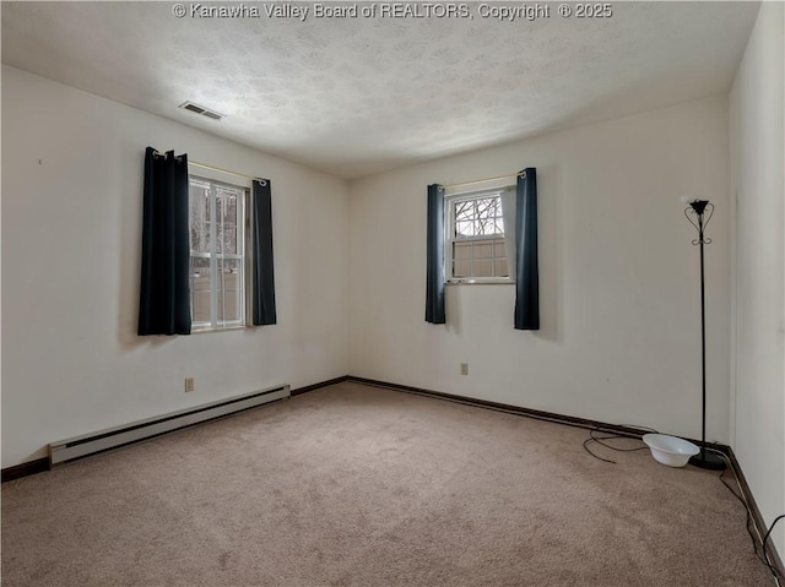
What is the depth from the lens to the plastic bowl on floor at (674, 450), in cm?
266.4
